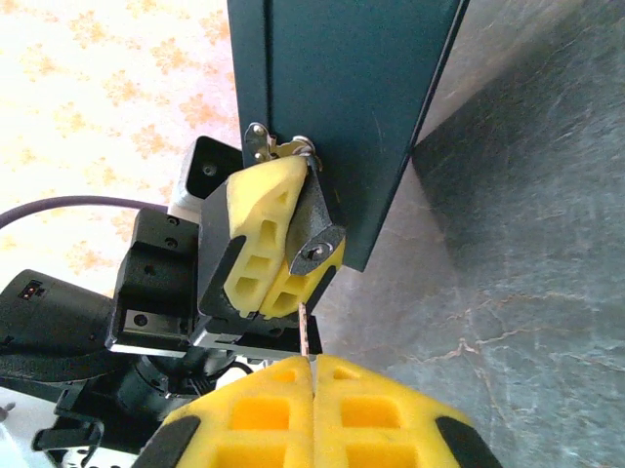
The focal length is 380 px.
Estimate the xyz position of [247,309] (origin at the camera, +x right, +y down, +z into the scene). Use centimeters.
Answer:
(-2.9, 3.3, 16.0)

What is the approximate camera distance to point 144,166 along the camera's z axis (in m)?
0.630

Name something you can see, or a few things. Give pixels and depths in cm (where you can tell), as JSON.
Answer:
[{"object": "keyhole", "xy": [313, 252], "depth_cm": 13.9}, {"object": "key", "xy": [304, 332]}, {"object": "worktop", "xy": [527, 244], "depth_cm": 16.3}, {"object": "painted tin", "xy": [342, 97], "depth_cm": 13.9}, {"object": "padlock", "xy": [319, 229], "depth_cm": 13.1}]

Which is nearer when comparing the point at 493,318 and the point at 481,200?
the point at 493,318

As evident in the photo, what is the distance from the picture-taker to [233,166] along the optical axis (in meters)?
0.231

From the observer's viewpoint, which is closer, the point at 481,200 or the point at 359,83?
the point at 359,83

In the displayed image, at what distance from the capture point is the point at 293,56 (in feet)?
0.449

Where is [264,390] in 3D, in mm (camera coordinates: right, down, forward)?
(-10, 31, 73)

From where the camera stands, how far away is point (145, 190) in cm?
63.5

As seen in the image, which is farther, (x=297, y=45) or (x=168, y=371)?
(x=168, y=371)

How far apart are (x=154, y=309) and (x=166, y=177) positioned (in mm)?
517

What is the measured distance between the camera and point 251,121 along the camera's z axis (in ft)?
0.556

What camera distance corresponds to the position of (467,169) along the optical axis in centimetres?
22.0

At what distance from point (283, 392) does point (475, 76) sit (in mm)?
230

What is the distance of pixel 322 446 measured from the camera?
0.057 metres

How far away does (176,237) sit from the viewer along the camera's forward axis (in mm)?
189

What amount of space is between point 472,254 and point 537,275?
0.149ft

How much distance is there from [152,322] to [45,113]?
59.6cm
